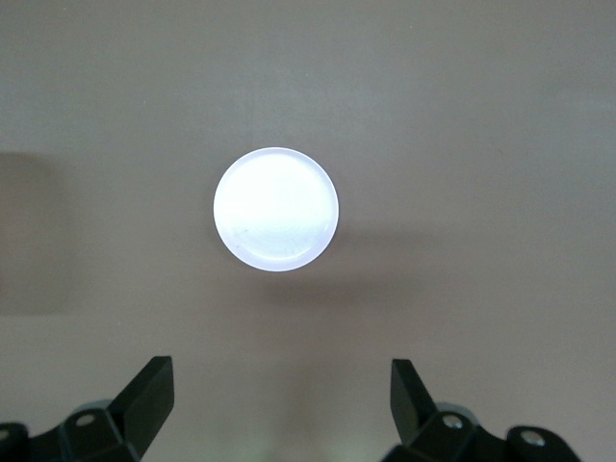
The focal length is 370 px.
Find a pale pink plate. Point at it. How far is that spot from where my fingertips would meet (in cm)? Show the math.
Where the fingertips would meet: pixel (285, 368), depth ≈ 16.4 cm
Pale pink plate: pixel (276, 208), depth ≈ 56.1 cm
Forward = object depth - fingertip depth = 56.1 - 16.4 = 39.7 cm
Right of the fingertips ≈ -4.0 cm
Down from the fingertips ≈ -9.6 cm
Straight-line distance = √(forward² + right² + down²) = √(39.7² + (-4.0)² + (-9.6)²) = 41.0 cm
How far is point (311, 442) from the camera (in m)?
0.642
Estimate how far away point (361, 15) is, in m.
0.518
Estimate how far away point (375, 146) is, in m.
0.550
